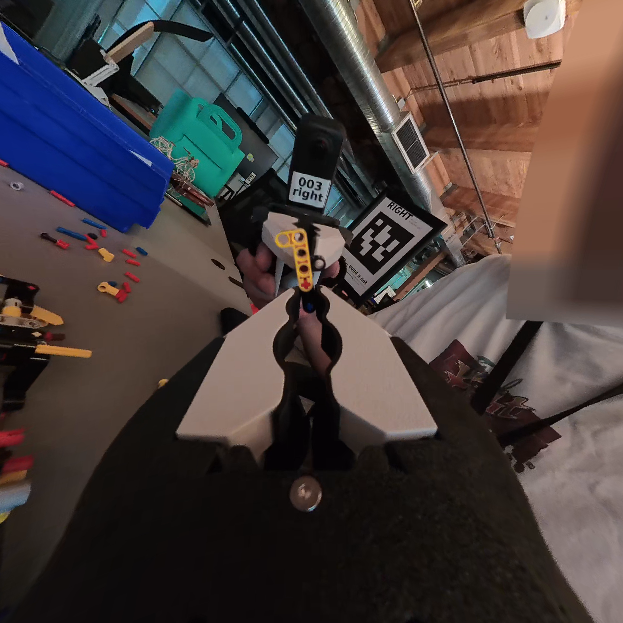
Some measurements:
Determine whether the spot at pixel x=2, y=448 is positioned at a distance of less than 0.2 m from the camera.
Yes.
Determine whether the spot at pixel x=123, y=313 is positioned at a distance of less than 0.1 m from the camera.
No.
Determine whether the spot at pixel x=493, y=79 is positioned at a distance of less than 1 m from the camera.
No.
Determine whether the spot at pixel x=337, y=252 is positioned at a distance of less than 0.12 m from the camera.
No.
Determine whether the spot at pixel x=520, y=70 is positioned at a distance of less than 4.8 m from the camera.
Yes.
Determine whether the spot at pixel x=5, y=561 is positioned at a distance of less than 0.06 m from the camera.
No.
